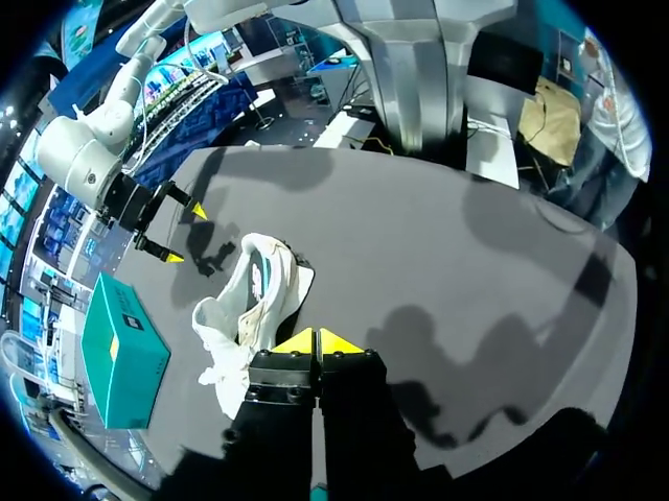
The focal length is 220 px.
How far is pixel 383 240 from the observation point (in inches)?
13.79

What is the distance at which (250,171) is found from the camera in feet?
1.812

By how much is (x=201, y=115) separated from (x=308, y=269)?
2585 millimetres

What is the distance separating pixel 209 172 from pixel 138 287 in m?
0.456

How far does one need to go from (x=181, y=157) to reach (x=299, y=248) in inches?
94.81

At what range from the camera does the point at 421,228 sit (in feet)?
1.112

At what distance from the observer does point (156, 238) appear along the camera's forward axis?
58.5 centimetres

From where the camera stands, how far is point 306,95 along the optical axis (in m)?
2.361

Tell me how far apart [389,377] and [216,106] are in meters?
2.868

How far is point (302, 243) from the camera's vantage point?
39.4 centimetres

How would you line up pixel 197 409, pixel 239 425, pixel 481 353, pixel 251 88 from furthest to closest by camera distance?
pixel 251 88
pixel 197 409
pixel 481 353
pixel 239 425

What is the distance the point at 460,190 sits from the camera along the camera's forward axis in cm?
34.5

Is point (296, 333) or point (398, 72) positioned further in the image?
point (398, 72)

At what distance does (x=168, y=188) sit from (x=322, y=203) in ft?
0.946

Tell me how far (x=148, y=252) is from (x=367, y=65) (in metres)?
0.776

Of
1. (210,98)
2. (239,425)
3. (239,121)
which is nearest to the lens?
(239,425)

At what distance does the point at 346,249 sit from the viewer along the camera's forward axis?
0.363 metres

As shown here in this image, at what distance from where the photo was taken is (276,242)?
0.299 m

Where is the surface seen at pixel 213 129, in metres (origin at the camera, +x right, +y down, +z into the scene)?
(-1.338, -1.417, 2.074)

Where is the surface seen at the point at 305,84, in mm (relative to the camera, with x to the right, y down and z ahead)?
(-258, -1968, 2070)

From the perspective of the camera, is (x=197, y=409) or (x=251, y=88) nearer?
(x=197, y=409)

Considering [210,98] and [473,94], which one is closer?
[473,94]

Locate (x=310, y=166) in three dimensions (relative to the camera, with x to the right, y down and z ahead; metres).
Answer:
(-0.038, -0.193, 0.483)
